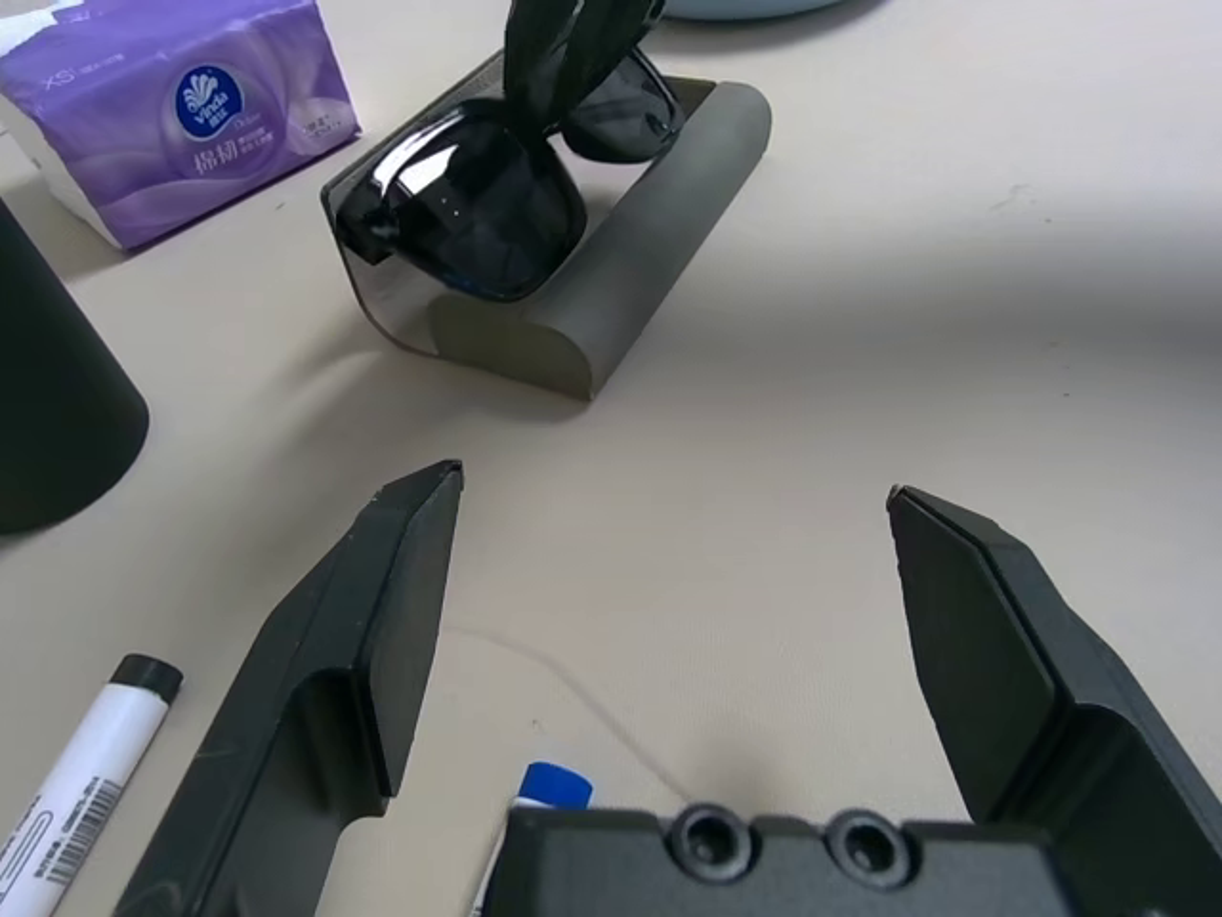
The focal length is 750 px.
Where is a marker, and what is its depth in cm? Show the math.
Pixel: (48, 845)
Edges: (52, 769), (112, 807)
Apparent span = √((112 − 52)² + (807 − 769)²) = 71 px
True span ≈ 1.4 cm
Depth = focal length × true span / apparent span = 750 × 1.4 / 71 = 14.8 cm
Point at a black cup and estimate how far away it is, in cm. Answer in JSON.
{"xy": [73, 415], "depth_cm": 20.5}
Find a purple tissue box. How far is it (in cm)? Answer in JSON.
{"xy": [155, 109], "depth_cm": 28.5}
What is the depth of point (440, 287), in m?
0.230
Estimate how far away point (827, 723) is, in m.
0.157
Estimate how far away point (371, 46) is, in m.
0.426
